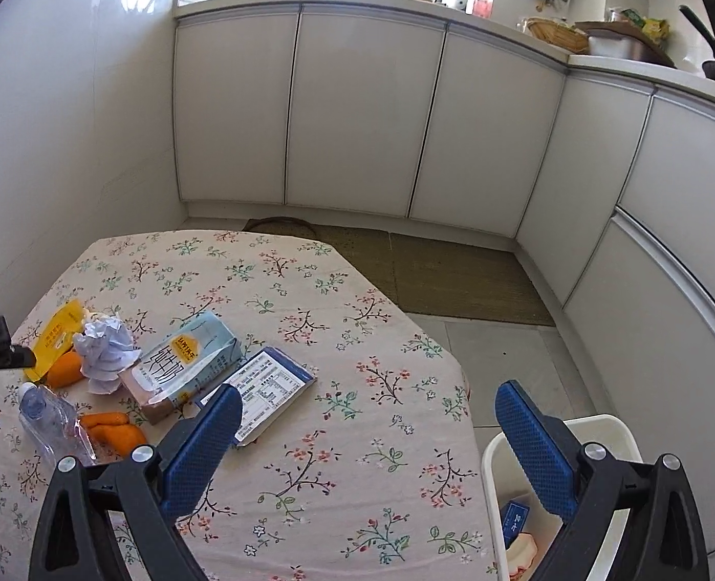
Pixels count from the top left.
range to the woven mat near <452, 277> = 90 cm
measured depth of the white bin near <616, 432> = 25 cm
viewer distance to the carton near <185, 363> = 25 cm
3D distance between the white bin near <616, 432> and the woven mat near <452, 277> = 68 cm
the spot at <294, 387> range from camera = 26 cm
far object the spot at <597, 169> vs the blue-edged flat box near <265, 385> = the spot at <597, 169>
true distance the spot at <597, 169> to the blue-edged flat box near <265, 385> = 84 cm
the carton near <185, 363> to the spot at <418, 196> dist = 85 cm
